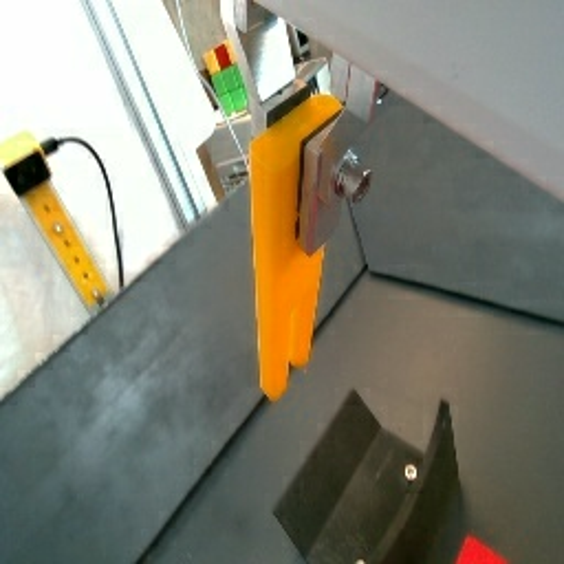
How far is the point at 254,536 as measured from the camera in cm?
33.5

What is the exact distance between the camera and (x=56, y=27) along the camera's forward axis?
1.644 feet

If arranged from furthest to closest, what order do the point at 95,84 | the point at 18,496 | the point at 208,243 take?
the point at 95,84, the point at 208,243, the point at 18,496

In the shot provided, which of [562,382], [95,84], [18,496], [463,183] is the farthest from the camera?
[95,84]

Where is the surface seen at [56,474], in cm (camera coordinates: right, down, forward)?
(-23.8, 15.5, 37.1)

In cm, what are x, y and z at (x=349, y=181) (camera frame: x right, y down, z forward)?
(2.4, -2.5, 11.3)

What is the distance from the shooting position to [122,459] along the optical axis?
0.388 meters

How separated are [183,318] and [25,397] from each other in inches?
7.44

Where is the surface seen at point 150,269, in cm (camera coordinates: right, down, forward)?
(-17.0, -1.5, 47.1)

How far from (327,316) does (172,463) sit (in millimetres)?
252

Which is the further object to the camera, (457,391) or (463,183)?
(463,183)

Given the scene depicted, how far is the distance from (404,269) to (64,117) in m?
0.522

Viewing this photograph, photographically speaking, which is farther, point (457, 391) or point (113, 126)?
point (113, 126)

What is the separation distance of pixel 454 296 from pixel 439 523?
223 mm

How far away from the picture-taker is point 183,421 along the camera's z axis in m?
0.414

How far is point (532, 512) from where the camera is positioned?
10.22 inches

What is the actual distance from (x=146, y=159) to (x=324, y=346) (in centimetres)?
36.7

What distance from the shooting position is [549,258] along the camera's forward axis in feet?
1.165

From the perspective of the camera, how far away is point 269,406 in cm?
43.8

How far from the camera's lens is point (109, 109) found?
1.762ft

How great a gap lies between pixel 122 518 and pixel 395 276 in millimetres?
414

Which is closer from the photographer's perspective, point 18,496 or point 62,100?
point 18,496

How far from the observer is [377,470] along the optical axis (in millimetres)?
320
